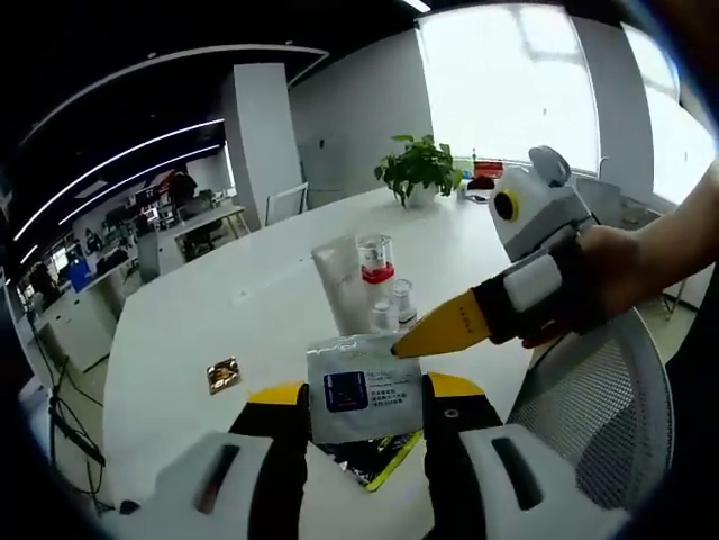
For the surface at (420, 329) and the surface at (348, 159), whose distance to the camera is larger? The surface at (348, 159), it's more distant.
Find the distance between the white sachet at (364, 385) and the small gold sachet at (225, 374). It's about 33.9 centimetres.
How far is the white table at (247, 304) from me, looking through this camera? Around 51.1 centimetres.
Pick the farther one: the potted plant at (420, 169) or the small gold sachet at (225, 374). Looks like the potted plant.
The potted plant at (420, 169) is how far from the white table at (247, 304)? Close to 81.6 centimetres.
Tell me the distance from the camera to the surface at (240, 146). It's about 231.1 centimetres away.
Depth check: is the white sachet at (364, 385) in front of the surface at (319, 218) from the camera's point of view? Yes.
